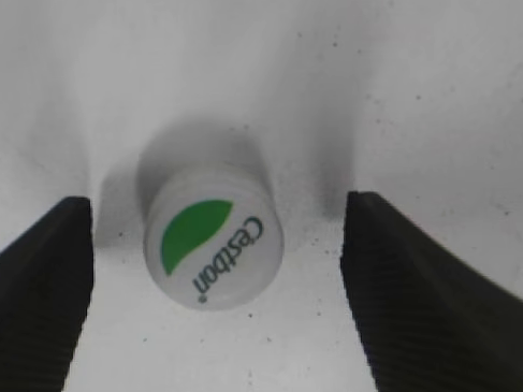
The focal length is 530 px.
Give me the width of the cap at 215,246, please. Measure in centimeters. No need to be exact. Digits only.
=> 3
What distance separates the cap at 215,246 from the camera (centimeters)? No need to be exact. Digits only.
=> 11
